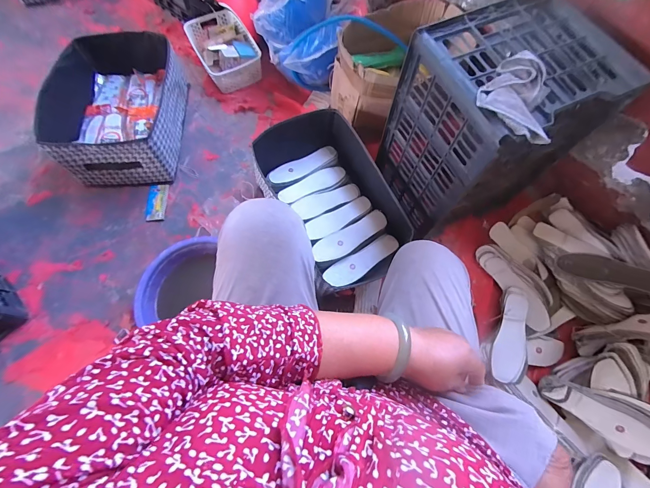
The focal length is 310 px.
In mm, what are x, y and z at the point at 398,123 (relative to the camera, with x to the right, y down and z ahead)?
(179, -290, 743)

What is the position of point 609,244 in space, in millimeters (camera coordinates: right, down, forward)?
(754, 2, 814)

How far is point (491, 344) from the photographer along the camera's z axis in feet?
2.590

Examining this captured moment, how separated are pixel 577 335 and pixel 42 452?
105.1 cm

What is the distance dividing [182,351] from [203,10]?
1.336 meters

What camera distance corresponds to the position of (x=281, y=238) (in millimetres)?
410

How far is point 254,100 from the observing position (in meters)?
1.104

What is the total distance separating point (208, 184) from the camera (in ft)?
3.178

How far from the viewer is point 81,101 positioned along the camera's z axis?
93.6cm

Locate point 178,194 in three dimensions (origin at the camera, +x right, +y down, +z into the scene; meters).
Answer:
(-0.455, -0.153, 0.954)

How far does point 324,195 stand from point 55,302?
0.797 metres

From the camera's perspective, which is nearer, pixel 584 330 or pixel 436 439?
pixel 436 439

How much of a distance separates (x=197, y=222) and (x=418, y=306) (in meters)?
0.700

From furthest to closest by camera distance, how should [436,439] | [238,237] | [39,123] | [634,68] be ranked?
[39,123] > [634,68] > [238,237] > [436,439]

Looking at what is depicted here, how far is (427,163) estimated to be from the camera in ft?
2.333

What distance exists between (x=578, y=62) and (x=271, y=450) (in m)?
0.770

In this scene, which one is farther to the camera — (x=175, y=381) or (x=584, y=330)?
(x=584, y=330)

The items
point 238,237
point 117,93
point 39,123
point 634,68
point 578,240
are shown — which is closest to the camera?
point 238,237

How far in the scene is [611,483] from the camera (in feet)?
2.212

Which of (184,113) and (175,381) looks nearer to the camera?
(175,381)

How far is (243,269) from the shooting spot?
390mm

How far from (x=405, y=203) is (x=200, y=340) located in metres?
0.742

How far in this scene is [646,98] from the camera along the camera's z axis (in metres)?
0.659
